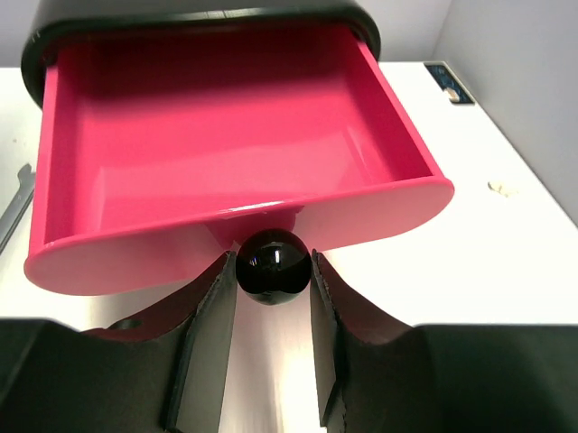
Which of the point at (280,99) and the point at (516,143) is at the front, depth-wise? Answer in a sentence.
The point at (280,99) and the point at (516,143) differ in depth, and the closer of them is the point at (280,99).
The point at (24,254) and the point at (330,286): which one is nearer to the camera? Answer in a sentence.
Of the point at (24,254) and the point at (330,286), the lower depth value goes to the point at (330,286).
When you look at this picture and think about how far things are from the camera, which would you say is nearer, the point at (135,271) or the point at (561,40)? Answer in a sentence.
Of the two, the point at (135,271) and the point at (561,40), the one nearest the camera is the point at (135,271).
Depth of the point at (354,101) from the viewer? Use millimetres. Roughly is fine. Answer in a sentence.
The photo places the point at (354,101) at a depth of 210 millimeters.
